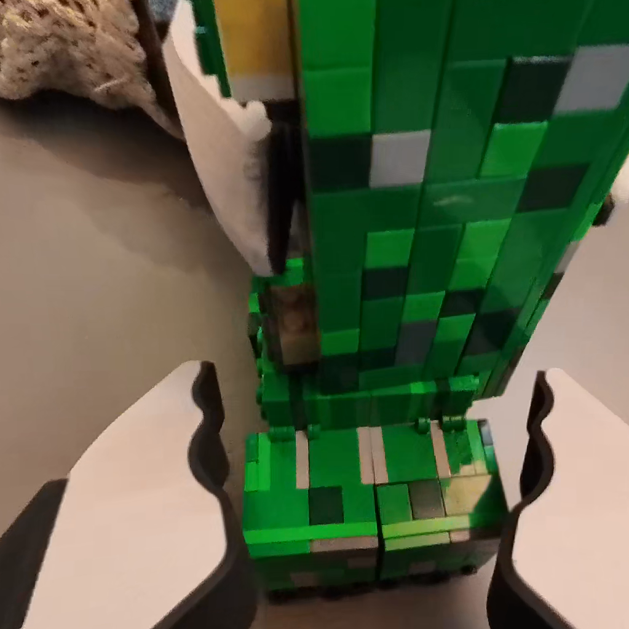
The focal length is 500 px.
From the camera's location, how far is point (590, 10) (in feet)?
0.20

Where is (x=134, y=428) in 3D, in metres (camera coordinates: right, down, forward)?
(-0.035, 0.024, 0.101)

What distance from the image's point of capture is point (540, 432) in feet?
0.30

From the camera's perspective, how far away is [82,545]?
0.07 meters

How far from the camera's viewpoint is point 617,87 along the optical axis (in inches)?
2.60

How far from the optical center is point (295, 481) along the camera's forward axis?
0.389 feet

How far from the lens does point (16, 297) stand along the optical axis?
0.755 ft

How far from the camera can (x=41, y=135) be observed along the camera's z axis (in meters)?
0.30

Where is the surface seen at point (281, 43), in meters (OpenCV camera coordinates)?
(-0.003, -0.031, 0.067)

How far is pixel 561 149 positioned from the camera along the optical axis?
0.236ft

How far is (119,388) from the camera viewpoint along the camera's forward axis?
0.20 meters
